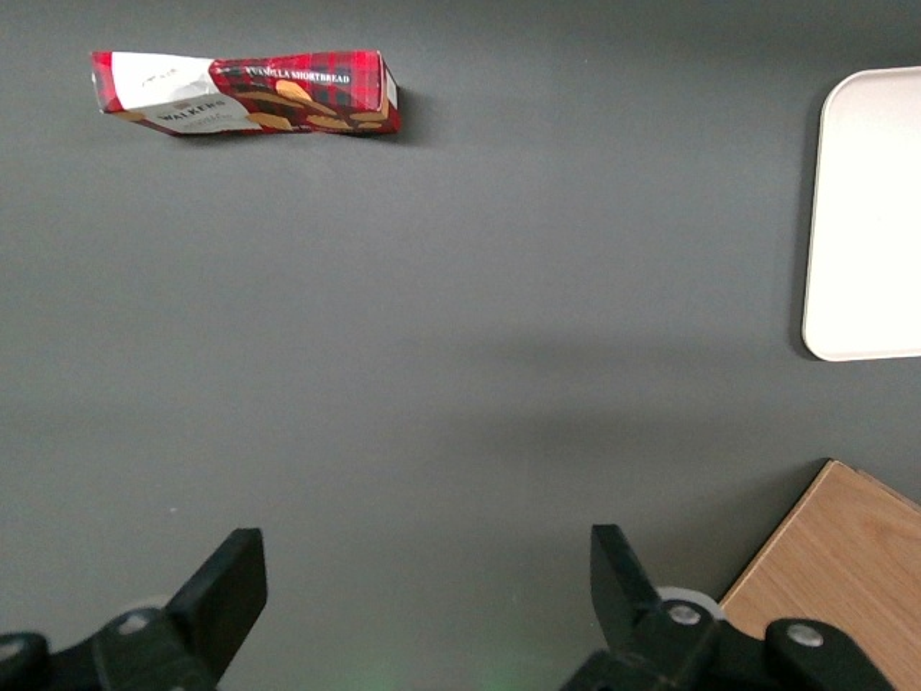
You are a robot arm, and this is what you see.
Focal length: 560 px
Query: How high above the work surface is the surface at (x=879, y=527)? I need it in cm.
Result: 9 centimetres
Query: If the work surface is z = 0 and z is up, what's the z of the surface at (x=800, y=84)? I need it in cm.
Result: 0 centimetres
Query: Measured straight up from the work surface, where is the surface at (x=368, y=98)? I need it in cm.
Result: 10 centimetres
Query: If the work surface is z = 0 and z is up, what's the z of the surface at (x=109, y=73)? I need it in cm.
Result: 10 centimetres
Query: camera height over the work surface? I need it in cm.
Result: 54 centimetres
